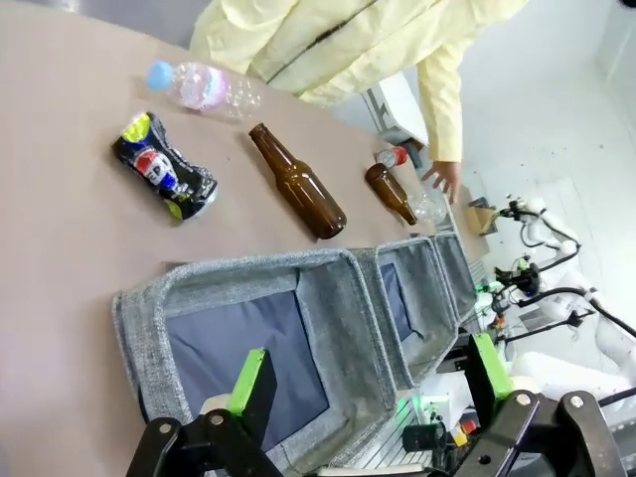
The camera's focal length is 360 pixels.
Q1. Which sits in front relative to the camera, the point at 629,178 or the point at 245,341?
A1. point at 245,341

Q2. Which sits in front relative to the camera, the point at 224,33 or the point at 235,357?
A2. point at 235,357

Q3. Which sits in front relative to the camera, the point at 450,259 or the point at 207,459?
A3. point at 207,459

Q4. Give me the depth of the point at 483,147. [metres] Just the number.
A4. 3.110

